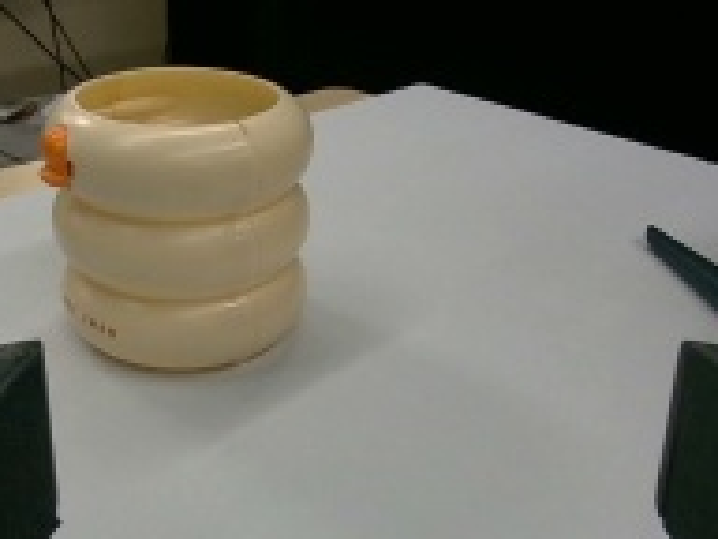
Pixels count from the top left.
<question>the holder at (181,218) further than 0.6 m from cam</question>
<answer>nope</answer>
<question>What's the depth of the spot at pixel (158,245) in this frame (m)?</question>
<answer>0.290</answer>
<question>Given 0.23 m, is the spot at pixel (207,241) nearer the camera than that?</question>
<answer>nope</answer>
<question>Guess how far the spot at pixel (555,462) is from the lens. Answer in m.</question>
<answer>0.292</answer>
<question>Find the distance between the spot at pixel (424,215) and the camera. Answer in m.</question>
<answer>0.481</answer>
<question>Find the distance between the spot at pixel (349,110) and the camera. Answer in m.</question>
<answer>0.658</answer>
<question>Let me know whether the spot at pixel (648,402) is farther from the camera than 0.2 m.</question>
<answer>yep</answer>
